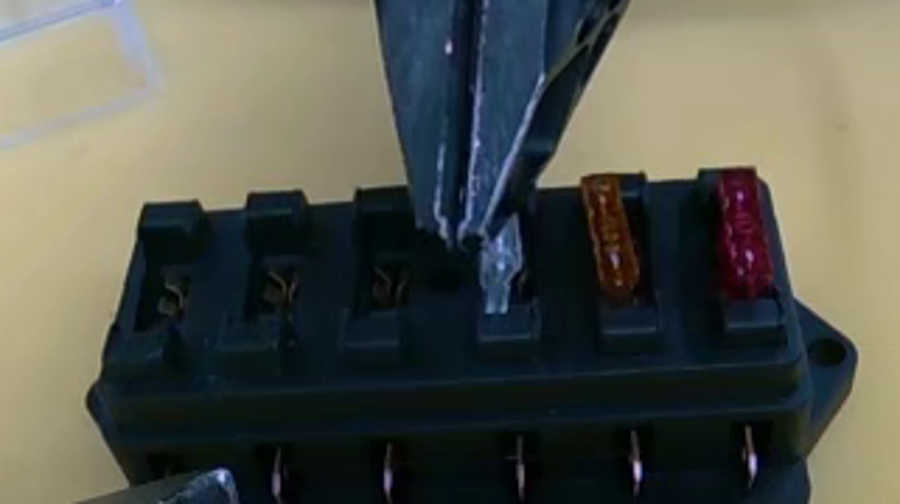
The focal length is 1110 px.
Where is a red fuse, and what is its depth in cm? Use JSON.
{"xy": [744, 259], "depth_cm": 13.6}
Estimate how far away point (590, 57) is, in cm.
13.7
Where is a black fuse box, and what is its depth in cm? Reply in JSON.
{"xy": [309, 348], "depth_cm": 14.2}
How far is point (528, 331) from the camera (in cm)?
13.5
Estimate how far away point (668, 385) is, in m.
0.136
